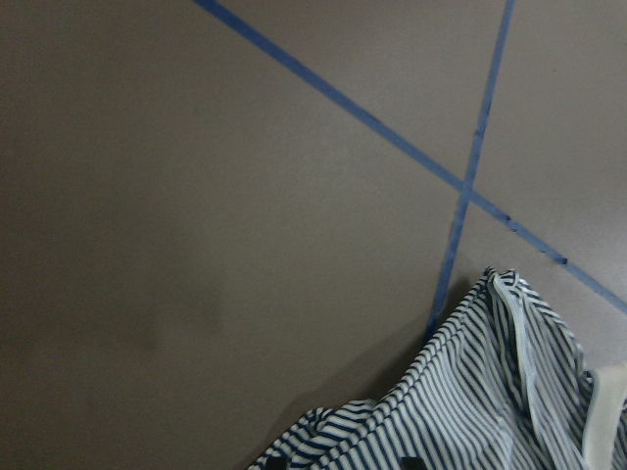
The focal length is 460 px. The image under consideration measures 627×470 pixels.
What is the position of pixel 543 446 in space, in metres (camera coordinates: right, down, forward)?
(0.164, 0.150, 0.325)

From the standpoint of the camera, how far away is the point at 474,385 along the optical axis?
1.020ft

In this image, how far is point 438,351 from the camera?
300 mm

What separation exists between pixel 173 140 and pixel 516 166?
291 millimetres

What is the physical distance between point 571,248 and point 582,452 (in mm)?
172

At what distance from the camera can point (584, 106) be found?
18.28 inches

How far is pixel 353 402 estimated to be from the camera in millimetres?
273

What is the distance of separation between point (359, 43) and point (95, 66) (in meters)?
0.179

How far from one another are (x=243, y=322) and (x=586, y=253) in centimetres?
34.2

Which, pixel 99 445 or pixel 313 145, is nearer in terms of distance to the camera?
pixel 99 445

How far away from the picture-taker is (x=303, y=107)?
0.292m

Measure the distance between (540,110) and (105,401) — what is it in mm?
423

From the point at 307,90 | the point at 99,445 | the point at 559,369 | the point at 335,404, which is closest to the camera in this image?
the point at 99,445

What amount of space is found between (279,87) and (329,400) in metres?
0.194

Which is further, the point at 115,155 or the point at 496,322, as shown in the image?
the point at 496,322

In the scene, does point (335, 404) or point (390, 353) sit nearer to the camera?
point (335, 404)

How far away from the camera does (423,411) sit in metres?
0.282

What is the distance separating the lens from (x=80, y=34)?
23.4 centimetres

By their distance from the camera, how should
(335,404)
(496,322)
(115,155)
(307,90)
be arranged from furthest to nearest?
(496,322) → (307,90) → (335,404) → (115,155)

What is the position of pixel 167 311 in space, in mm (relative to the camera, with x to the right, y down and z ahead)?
(-75, 38, 232)

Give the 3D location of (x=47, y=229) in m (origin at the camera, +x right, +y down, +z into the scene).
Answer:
(-0.123, -0.004, 0.211)

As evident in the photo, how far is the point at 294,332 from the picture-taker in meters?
0.266

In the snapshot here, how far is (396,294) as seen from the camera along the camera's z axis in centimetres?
30.7
